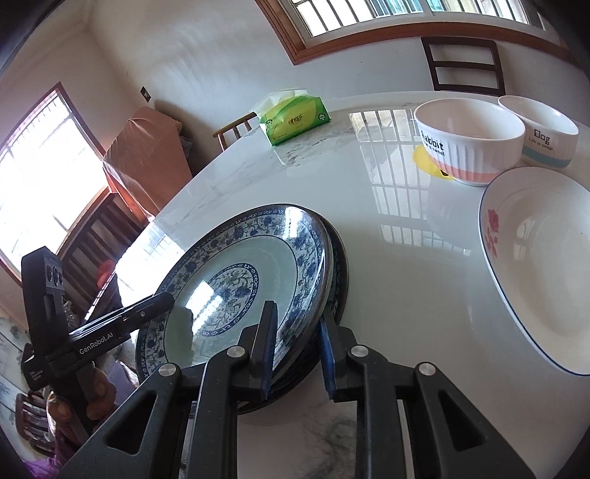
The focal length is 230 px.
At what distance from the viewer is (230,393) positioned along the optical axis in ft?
0.200

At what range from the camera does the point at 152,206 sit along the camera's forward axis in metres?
1.832

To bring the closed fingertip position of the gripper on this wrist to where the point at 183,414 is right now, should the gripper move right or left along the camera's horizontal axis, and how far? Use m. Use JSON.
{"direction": "left", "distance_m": 0.040}

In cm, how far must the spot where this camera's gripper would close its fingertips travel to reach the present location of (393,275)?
7.3

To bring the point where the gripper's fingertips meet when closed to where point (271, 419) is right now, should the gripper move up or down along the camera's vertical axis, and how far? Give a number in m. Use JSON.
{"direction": "down", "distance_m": 0.071}

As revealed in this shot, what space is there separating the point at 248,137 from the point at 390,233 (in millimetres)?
555

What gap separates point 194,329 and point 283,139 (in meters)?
0.383

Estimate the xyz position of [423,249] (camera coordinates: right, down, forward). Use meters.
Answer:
(0.095, -0.001, 0.148)

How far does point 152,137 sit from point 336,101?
196.3 centimetres

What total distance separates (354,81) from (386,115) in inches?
32.01

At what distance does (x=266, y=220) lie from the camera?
21.4 cm

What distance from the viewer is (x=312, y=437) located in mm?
98

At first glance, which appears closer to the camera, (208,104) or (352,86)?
(352,86)

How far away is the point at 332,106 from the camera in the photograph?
479mm

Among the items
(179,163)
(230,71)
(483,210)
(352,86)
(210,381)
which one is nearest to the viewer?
(210,381)

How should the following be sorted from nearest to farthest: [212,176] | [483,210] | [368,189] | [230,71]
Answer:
[483,210]
[368,189]
[212,176]
[230,71]

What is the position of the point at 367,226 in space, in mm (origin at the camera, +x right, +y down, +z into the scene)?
(63, -21, 187)

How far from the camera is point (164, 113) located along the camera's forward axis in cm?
183.1

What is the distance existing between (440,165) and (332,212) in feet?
0.378

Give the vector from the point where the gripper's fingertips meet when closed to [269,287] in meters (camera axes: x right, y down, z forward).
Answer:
(-0.020, -0.008, 0.043)

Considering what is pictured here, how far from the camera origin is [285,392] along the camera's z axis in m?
0.105

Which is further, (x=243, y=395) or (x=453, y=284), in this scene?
(x=453, y=284)

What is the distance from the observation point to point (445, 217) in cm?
15.5

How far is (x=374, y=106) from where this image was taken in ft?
1.240

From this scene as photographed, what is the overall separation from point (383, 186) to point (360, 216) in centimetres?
4.8

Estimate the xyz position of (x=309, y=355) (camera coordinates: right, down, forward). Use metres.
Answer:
(0.008, 0.055, 0.109)

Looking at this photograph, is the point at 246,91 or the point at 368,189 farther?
the point at 246,91
